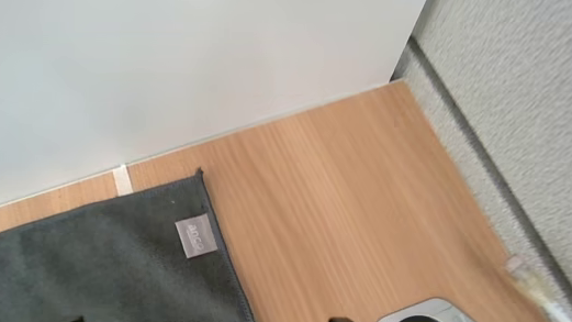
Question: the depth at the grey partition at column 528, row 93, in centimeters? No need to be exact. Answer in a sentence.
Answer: Relative to the camera, the grey partition at column 528, row 93 sits at a depth of 28cm.

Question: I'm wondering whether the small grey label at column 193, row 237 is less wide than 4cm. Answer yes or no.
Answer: Yes

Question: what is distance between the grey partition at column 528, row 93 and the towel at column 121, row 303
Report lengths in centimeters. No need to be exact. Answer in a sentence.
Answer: The 3D distance between the grey partition at column 528, row 93 and the towel at column 121, row 303 comes to 32cm.

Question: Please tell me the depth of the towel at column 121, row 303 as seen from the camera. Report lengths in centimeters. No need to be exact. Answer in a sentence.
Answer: Seen from the camera, the towel at column 121, row 303 lies at a depth of 32cm.

